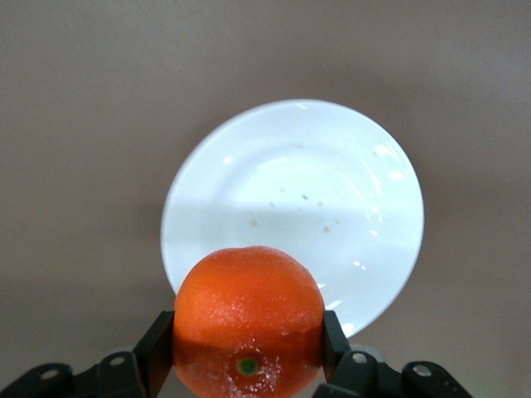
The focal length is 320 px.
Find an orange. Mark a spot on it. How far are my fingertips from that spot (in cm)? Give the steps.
Where the fingertips would meet: at (247, 323), depth ≈ 16.4 cm
Orange: at (250, 307), depth ≈ 12.9 cm
Forward = object depth - fingertip depth = 12.9 - 16.4 = -3.5 cm
Right of the fingertips ≈ 0.3 cm
Down from the fingertips ≈ -2.0 cm
Straight-line distance = √(forward² + right² + down²) = √((-3.5)² + 0.3² + (-2.0)²) = 4.0 cm
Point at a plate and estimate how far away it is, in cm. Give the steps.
Location: (301, 177)
Opposite edges: (176, 176), (421, 241)
Span in the image = √((421 - 176)² + (241 - 176)²) = 253 px
True span ≈ 22.0 cm
Distance from the camera = focal length × true span / span in the image = 320 × 22.0 / 253 = 27.8 cm
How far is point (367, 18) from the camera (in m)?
0.27
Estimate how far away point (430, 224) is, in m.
0.33
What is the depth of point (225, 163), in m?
0.26
